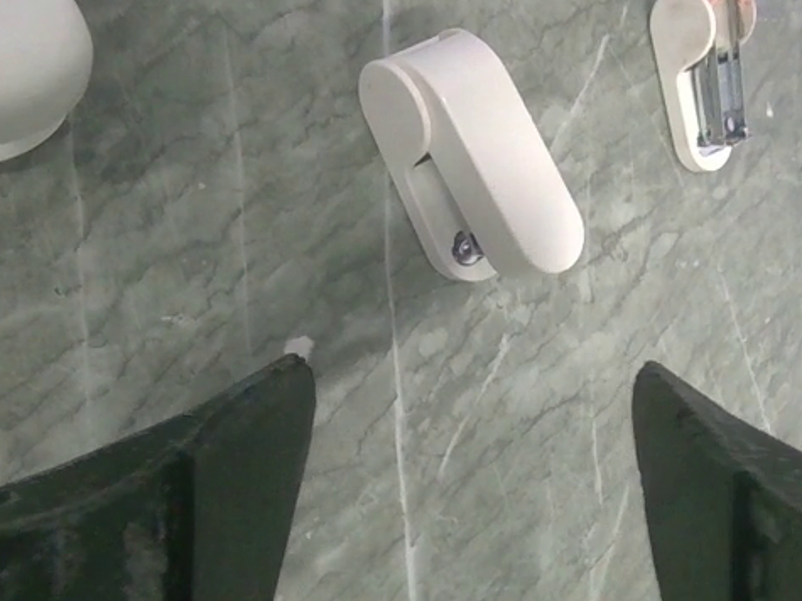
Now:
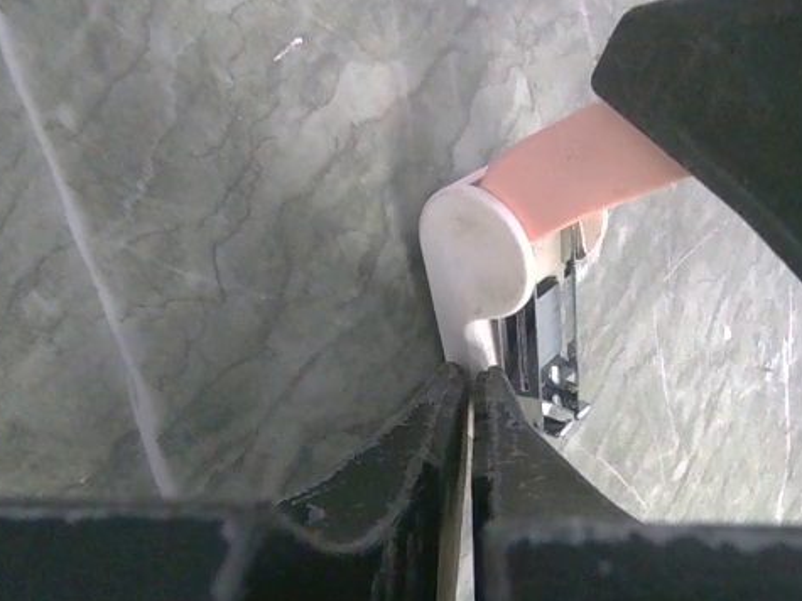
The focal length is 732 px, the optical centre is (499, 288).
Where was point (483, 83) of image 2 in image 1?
out of view
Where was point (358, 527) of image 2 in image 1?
on the gripper
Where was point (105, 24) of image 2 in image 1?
out of view
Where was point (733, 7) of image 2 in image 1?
moved
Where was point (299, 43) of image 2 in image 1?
out of view
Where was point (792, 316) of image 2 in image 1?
out of view
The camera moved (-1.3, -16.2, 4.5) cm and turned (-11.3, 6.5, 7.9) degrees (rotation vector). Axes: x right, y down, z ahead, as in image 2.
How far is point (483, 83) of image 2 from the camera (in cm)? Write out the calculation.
Same point in image 1: out of view, so can't triangulate
Depth: about 15.6 cm
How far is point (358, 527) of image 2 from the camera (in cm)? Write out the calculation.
Same point in image 1: it moves with the camera, so can't triangulate
Depth: about 6.9 cm
